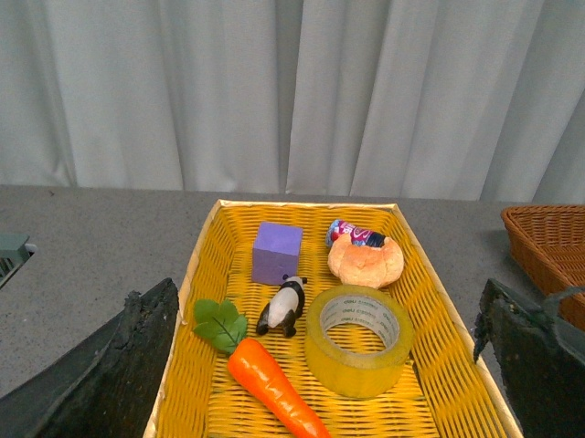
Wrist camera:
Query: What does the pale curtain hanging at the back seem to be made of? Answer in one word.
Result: Fabric
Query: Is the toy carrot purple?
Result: No, the carrot is orange.
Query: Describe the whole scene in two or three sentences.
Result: A yellow-lined container sits on a grey surface in front of a pale curtain, holding a carrot, a roll of tape, a purple block, a black and white toy animal, a soft orange item and a colourful can-like object. Part of a brown basket shows at the right edge and part of a grey-green object at the left. Dark gripper fingers reach in from both sides.
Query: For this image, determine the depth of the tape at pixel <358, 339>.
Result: About 428 millimetres.
